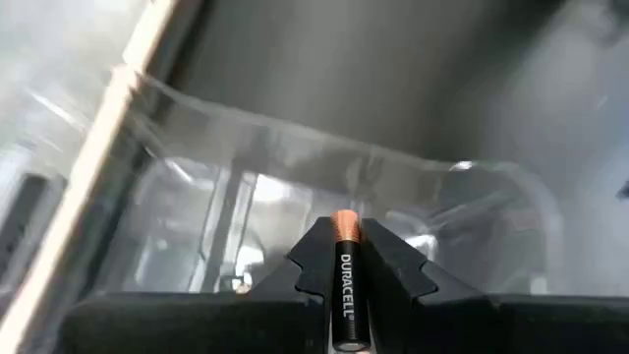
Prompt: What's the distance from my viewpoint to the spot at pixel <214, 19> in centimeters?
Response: Roughly 29.2 cm

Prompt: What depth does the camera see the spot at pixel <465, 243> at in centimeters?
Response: Roughly 26.0 cm

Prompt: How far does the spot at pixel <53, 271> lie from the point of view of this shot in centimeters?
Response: Roughly 19.8 cm

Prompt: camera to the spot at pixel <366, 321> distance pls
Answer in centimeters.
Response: Roughly 8.0 cm

